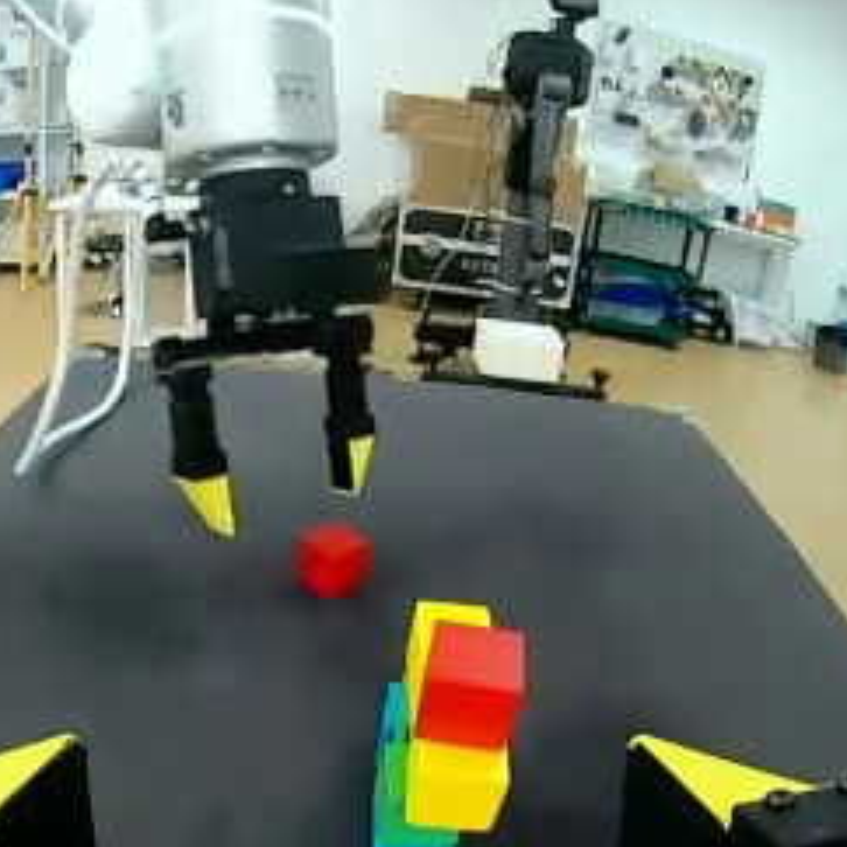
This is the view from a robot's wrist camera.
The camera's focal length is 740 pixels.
The depth of the red cube @ (474, 673) is nine inches.
In this image, the depth of the yellow cube @ (456, 785) is roughly nine inches.
